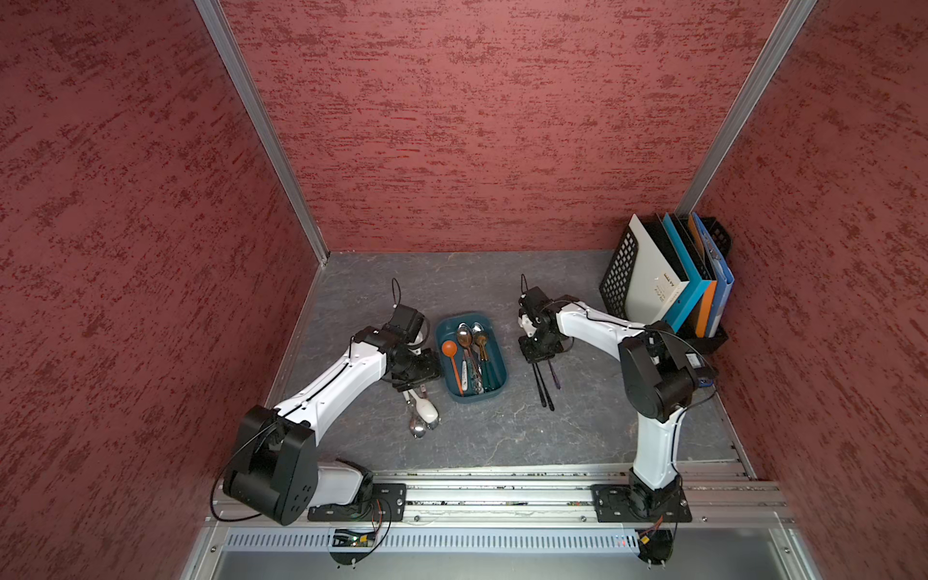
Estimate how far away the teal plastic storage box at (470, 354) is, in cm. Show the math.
Edge pixels: (461, 311), (480, 398)
Actual size ≈ 23.8 cm
Size in pixels = √((480 - 461)² + (398 - 311)²) = 89 px
Focal length ≈ 350 px
Depth = focal length · actual size / size in pixels = 350 · 23.8 / 89 = 93.6 cm
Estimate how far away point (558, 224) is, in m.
1.171
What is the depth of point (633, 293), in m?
0.963
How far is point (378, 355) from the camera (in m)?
0.575
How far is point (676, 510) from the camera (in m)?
0.746
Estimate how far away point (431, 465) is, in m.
0.805
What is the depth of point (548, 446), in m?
0.834
